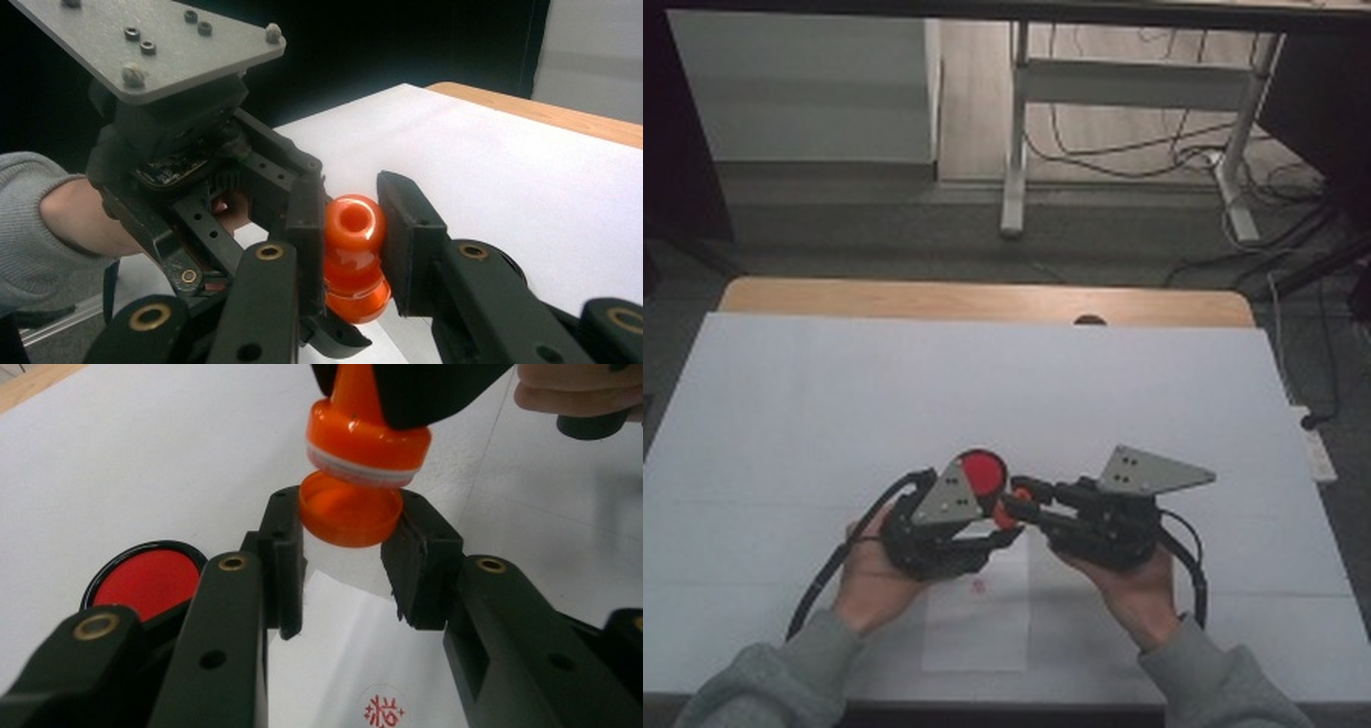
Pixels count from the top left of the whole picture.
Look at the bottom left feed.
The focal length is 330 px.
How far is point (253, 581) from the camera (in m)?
0.072
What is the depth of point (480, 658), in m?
0.074
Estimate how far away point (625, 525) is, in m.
0.199
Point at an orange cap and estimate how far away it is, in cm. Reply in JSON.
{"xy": [349, 507], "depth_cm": 8.9}
